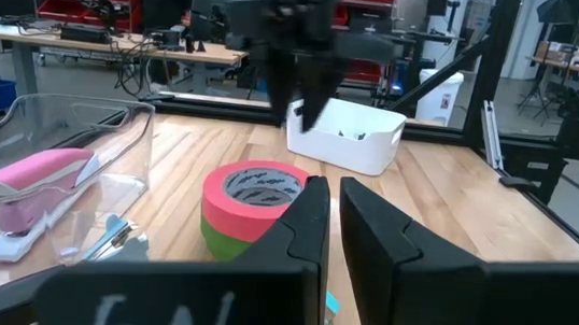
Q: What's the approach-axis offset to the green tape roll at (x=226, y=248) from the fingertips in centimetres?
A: about 16.9 cm
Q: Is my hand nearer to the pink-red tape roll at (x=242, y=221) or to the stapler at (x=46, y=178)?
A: the pink-red tape roll
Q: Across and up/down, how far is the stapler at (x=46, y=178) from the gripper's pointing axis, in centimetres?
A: 27.0 cm left, 10.4 cm down
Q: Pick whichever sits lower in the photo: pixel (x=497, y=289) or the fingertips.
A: pixel (x=497, y=289)
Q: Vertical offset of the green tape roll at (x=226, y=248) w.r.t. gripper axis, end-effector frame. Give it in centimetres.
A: 15.2 cm down
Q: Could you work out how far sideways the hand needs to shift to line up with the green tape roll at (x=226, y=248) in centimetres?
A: 8.2 cm left
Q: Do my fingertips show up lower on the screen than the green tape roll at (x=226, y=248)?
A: no
